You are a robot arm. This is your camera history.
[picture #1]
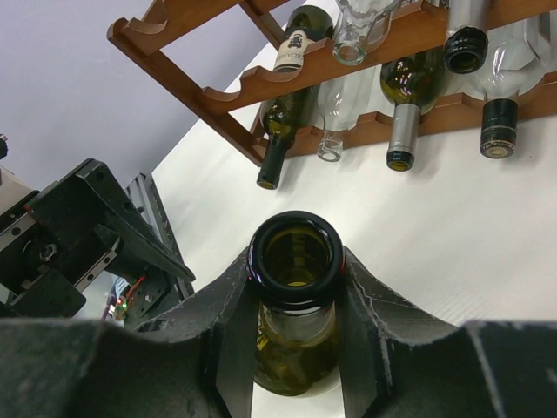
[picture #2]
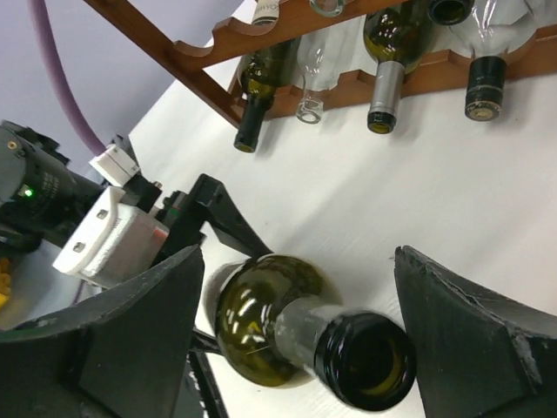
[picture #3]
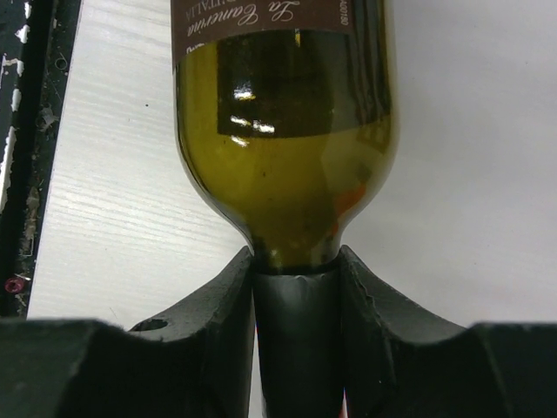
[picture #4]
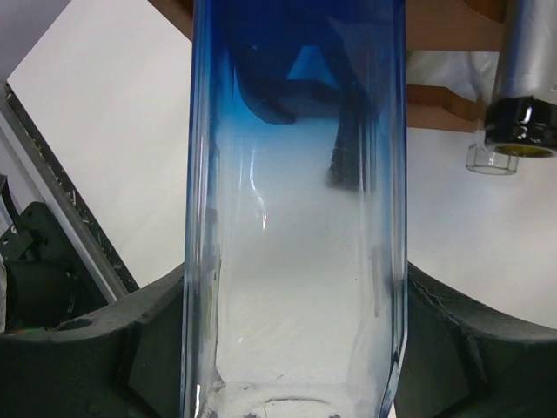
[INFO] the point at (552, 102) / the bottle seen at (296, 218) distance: 9.7 cm
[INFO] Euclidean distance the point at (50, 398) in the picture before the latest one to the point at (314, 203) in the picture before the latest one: 8.3 cm
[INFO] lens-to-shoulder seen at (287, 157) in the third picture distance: 10.3 cm
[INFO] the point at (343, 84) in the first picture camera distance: 47.2 cm
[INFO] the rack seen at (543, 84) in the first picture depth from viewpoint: 31.8 cm
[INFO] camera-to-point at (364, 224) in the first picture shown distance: 41.6 cm
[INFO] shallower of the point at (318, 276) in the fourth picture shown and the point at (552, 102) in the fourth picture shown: The point at (318, 276) in the fourth picture shown
